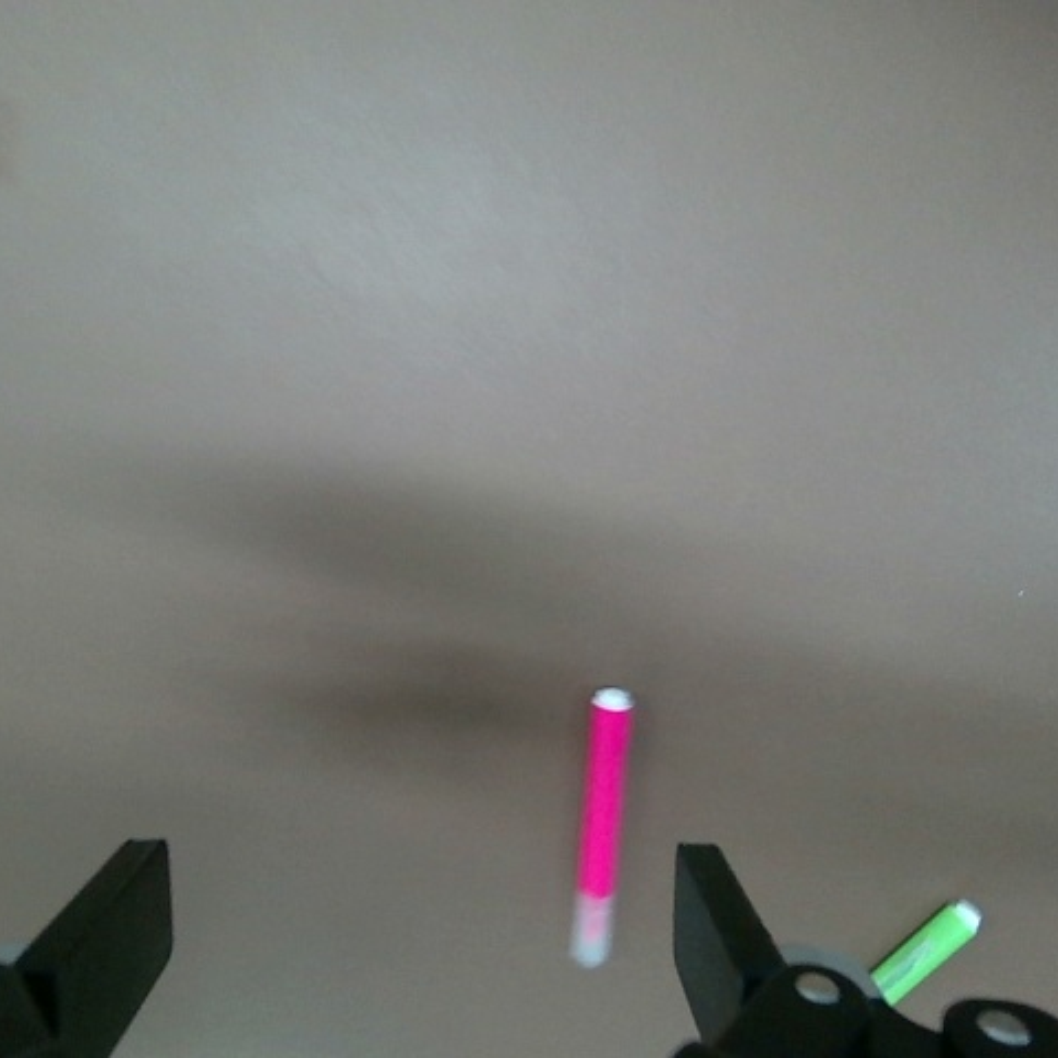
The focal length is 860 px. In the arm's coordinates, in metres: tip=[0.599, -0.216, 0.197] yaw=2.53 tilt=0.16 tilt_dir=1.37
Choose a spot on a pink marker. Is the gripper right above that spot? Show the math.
Pink marker: pixel (611, 706)
Spot straight below the gripper: (423, 578)
Offset right in the picture ≈ 0.079 m
Offset up in the picture ≈ -0.058 m
Picture right, in the arm's axes = (cos(yaw), sin(yaw)) = (cos(2.53), sin(2.53)) = (-0.819, 0.574)
Picture up, in the arm's axes = (-sin(yaw), cos(yaw)) = (-0.574, -0.819)
Move = offset right * picture right + offset up * picture up = 0.079 * (-0.819, 0.574) + (-0.058) * (-0.574, -0.819) = (-0.031, 0.093) m
New position = tip + move = (0.599, -0.216) + (-0.031, 0.093) = (0.568, -0.123) m
Length of the move = sqrt((-0.031)^2 + 0.093^2) = 0.098 m
Lined up (within 0.02 m)? 0.098 >= 0.02, so no
